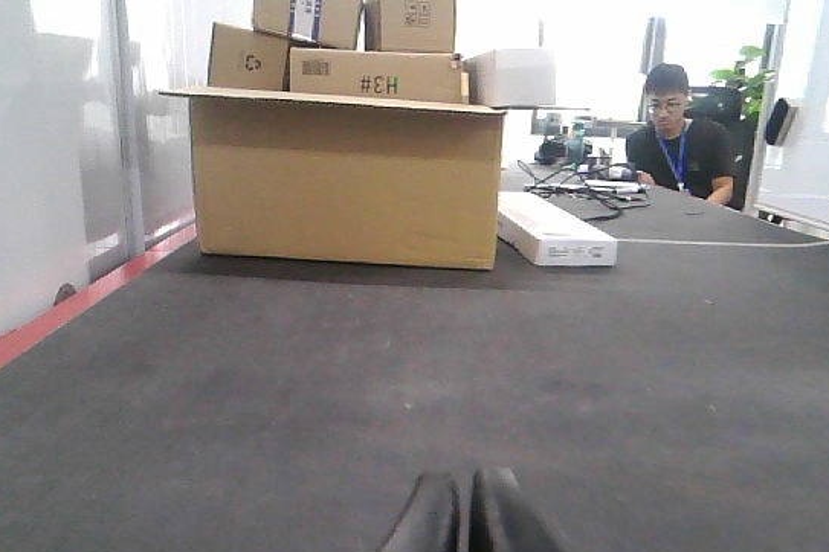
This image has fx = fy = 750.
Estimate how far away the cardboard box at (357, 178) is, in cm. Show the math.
Actual size ≈ 44.4 cm
Opposite edges: (193, 169), (496, 187)
Apparent size = √((496 - 193)² + (187 - 169)²) = 304 px
Distance = focal length × actual size / apparent size = 750 × 44.4 / 304 = 109.5 cm
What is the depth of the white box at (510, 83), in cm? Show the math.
Actual size ≈ 7.2 cm
Opposite edges: (510, 49), (510, 105)
Apparent size = 105 - 49 = 56 px
Distance = focal length × actual size / apparent size = 750 × 7.2 / 56 = 96.4 cm
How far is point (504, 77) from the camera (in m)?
1.020
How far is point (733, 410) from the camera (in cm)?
68.0
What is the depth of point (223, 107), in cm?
108.5
